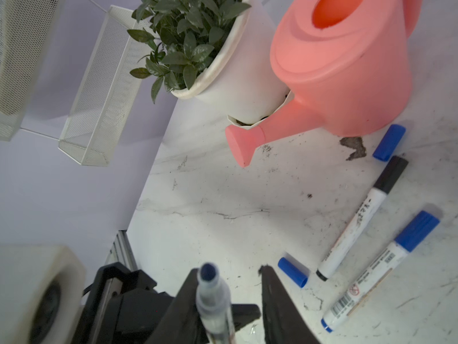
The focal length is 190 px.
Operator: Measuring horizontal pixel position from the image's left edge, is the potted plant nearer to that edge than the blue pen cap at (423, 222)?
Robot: Yes
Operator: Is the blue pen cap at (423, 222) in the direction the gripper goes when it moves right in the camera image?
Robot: Yes
